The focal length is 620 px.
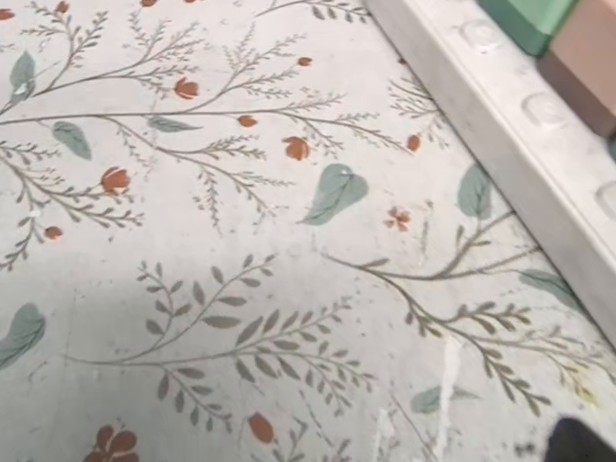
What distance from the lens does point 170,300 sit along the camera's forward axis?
0.749 ft

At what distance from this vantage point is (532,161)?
0.814 ft

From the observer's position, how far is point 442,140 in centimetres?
28.1

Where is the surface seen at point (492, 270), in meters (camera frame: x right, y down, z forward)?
(0.070, 0.012, 0.257)

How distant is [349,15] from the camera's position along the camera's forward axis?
12.07 inches

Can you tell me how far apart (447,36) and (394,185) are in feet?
0.214

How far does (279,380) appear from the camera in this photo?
22.4 centimetres

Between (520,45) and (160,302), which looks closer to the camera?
(160,302)

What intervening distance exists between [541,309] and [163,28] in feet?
0.641

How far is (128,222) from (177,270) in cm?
2.7

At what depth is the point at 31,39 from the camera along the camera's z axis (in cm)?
26.6

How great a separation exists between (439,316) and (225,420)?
86mm

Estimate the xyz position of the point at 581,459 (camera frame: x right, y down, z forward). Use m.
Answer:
(0.036, 0.028, 0.097)

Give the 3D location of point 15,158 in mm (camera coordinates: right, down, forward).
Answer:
(-119, -27, 239)

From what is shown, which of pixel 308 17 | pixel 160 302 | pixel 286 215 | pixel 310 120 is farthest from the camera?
pixel 308 17

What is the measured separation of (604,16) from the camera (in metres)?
0.230

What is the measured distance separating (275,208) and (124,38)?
10.8 cm

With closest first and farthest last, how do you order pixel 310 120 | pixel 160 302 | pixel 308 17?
pixel 160 302, pixel 310 120, pixel 308 17

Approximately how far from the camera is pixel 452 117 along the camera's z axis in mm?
280

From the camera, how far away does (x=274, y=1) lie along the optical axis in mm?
302

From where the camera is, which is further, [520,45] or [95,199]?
[520,45]

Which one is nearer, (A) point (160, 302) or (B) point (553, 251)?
(A) point (160, 302)

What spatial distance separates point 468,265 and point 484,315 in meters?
0.018
